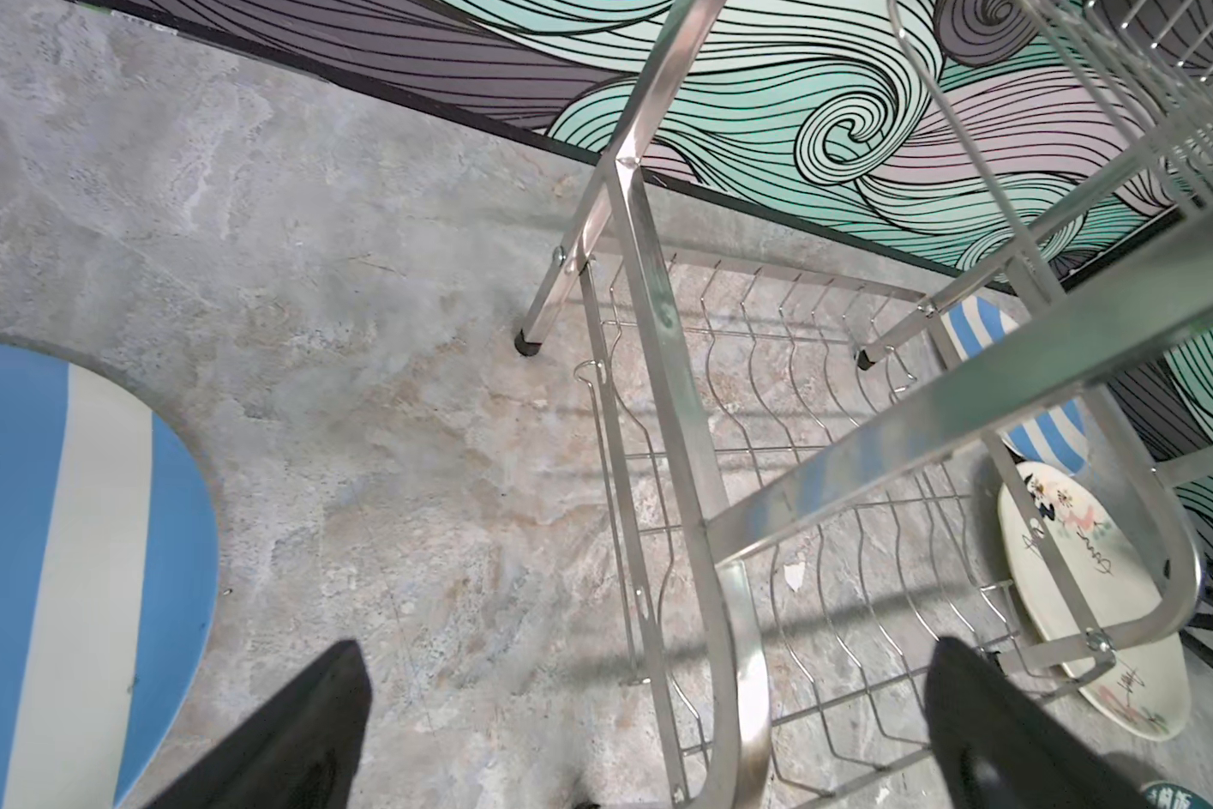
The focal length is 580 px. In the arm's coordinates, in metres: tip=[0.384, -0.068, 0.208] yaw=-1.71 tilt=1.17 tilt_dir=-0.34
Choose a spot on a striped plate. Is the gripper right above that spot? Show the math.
Striped plate: pixel (27, 533)
Spot straight below the gripper: (427, 756)
Offset right in the image: about -0.158 m
Offset up in the image: about 0.061 m
Image right, in the arm's axes = (cos(yaw), sin(yaw)) = (cos(-1.71), sin(-1.71)) = (-0.139, -0.990)
Image up, in the arm's axes = (-sin(yaw), cos(yaw)) = (0.990, -0.139)
Move = offset right * image right + offset up * image up = -0.158 * (-0.139, -0.990) + 0.061 * (0.990, -0.139) = (0.082, 0.148) m
Target = tip + move = (0.384, -0.068) + (0.082, 0.148) = (0.466, 0.080) m
Length of the move = sqrt(0.082^2 + 0.148^2) = 0.169 m
Lined up (within 0.02 m)? 0.169 >= 0.02, so no
